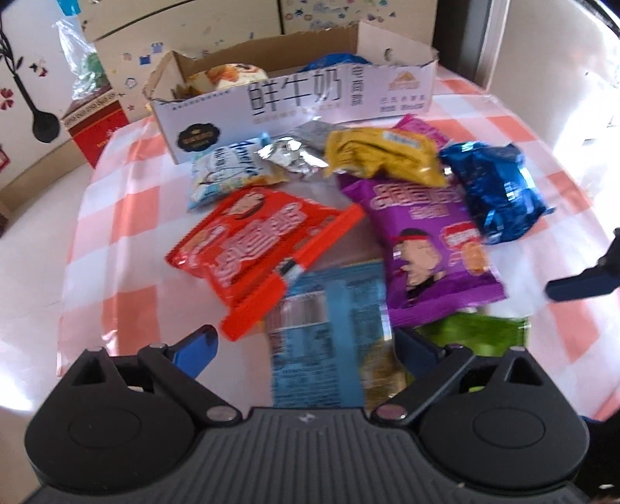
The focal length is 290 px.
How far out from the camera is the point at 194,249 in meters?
0.17

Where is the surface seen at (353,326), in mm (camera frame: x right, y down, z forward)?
(22, 32, 135)

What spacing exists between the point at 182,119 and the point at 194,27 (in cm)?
20.3

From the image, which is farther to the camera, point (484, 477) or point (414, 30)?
point (414, 30)

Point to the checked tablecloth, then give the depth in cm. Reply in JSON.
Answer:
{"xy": [116, 218], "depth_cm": 23.1}

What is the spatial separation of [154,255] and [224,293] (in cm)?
10.3

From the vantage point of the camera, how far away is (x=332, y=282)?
148 millimetres

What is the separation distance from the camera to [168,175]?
252 mm

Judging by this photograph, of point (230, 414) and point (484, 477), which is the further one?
point (230, 414)

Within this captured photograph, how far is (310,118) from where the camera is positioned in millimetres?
250

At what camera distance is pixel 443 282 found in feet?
0.48

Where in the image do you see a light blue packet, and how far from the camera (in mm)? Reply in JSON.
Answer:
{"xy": [326, 329], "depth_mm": 135}

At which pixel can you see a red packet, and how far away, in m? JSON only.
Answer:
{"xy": [260, 235], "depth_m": 0.158}

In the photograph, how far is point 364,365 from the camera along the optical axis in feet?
0.41

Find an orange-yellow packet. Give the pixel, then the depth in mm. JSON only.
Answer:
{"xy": [228, 76], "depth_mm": 244}

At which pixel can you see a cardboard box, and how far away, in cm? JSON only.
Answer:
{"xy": [293, 96], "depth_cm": 22.7}

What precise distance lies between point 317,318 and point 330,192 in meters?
0.12

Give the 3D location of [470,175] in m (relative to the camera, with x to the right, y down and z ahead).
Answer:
(0.117, -0.061, 0.177)

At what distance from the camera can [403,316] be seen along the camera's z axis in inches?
5.77

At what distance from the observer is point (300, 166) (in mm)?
218

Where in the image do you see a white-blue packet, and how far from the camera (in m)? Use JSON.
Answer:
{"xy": [228, 170], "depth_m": 0.220}

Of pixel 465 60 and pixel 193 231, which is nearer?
pixel 193 231

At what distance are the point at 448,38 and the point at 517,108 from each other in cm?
19.4
